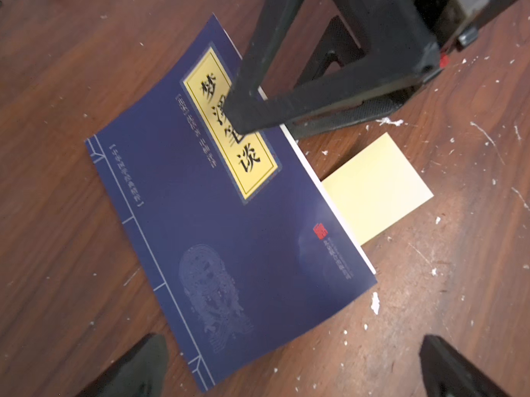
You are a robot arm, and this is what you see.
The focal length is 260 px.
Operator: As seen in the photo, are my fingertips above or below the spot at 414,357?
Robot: above
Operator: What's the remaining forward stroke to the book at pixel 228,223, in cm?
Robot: 7.1 cm
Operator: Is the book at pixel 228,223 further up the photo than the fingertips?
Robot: yes
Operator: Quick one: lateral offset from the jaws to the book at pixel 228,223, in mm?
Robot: 41 mm to the left
